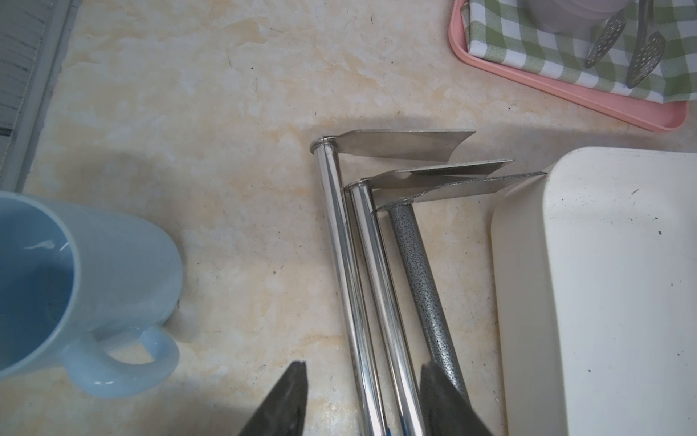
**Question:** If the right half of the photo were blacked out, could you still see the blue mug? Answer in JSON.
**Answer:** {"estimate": "yes"}

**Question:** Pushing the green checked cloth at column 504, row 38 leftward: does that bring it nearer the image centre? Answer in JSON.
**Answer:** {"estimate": "yes"}

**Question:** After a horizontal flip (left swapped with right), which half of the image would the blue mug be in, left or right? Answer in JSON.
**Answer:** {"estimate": "right"}

